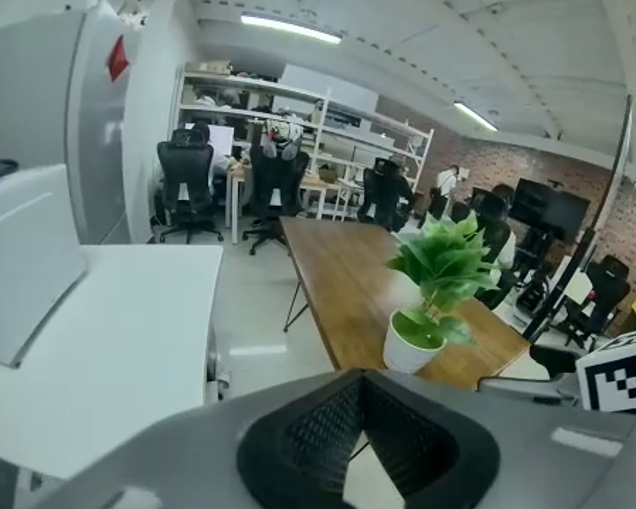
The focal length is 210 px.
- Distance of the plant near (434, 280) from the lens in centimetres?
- Approximately 27 centimeters
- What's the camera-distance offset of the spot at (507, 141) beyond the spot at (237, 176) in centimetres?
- Approximately 120 centimeters
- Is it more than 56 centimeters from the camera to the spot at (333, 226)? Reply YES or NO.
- YES
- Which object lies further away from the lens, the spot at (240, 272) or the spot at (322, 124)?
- The spot at (322, 124)
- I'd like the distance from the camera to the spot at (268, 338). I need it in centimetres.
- Approximately 140 centimeters
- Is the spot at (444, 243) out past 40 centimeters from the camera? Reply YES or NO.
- NO
